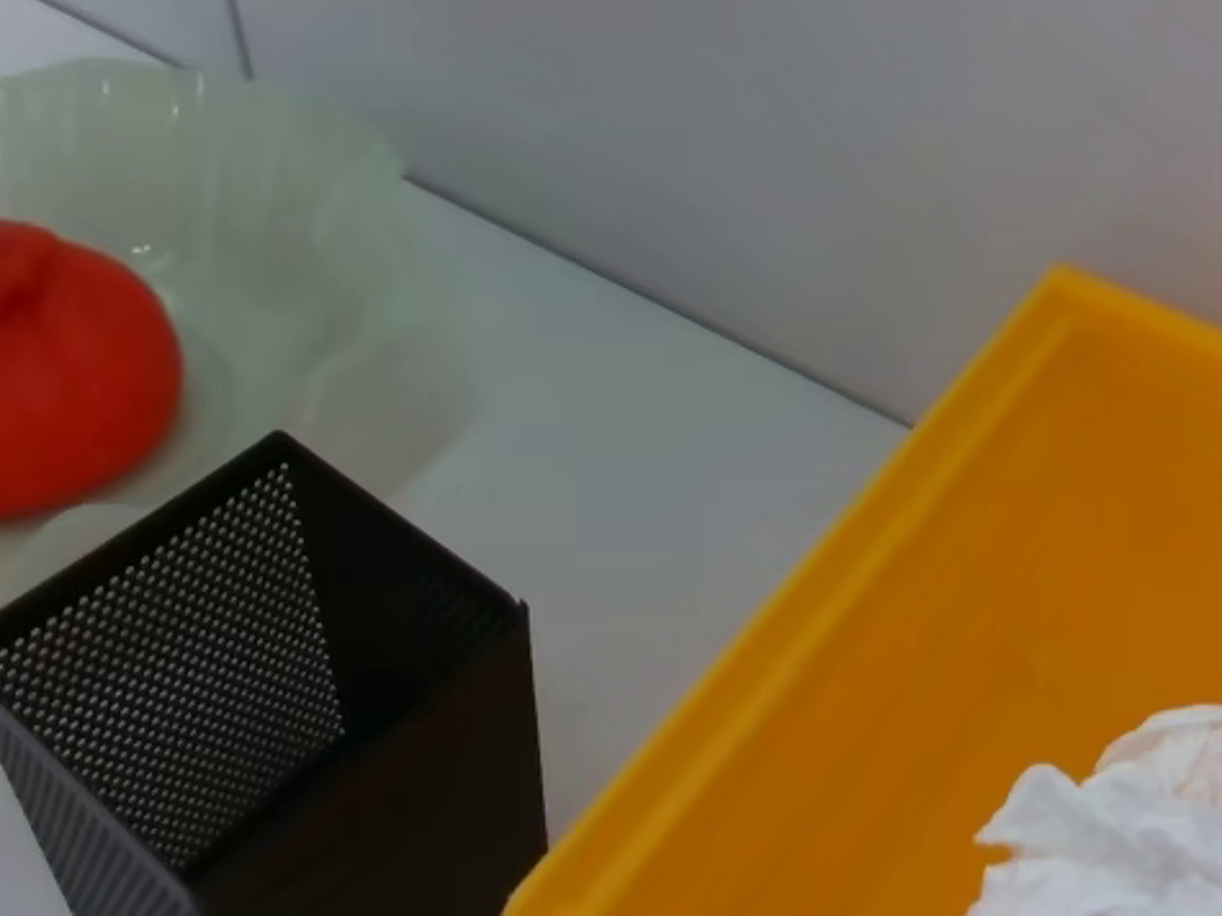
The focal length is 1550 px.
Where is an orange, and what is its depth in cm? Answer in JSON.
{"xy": [34, 376], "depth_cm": 41.3}
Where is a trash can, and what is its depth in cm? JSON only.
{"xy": [948, 631], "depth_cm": 33.1}
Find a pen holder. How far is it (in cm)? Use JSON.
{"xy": [250, 711], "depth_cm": 33.9}
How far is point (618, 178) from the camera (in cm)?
49.1
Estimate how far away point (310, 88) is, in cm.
56.8
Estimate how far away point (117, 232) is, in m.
0.508
